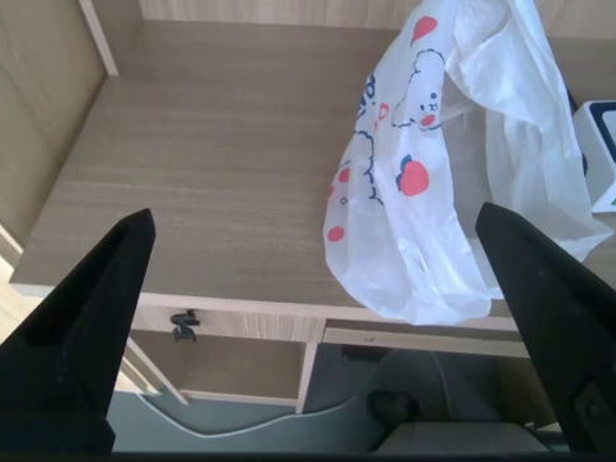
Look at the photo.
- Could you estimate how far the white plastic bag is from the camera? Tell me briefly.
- Its depth is about 20.2 inches.
